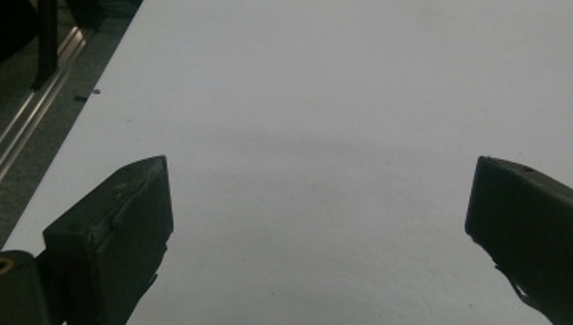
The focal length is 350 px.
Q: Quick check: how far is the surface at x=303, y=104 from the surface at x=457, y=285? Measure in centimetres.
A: 12.0 cm or so.
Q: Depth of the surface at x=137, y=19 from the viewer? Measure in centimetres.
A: The surface at x=137, y=19 sits about 24.0 cm away.
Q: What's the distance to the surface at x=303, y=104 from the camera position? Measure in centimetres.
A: 20.0 cm, roughly.
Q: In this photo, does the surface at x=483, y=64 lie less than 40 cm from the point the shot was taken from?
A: yes
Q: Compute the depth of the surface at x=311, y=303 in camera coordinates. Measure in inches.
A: It's 5.3 in away.
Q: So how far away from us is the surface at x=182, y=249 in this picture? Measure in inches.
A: I'd say 5.6 in.
